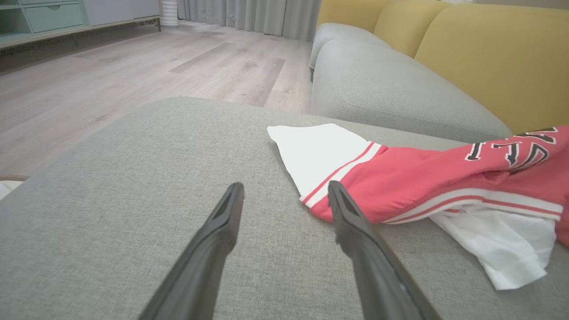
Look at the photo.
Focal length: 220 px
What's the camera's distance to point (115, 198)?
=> 197mm
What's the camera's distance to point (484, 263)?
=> 181mm
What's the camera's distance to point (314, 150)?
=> 269mm
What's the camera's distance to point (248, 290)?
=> 151mm
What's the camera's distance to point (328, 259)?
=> 173mm
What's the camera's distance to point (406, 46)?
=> 1473mm
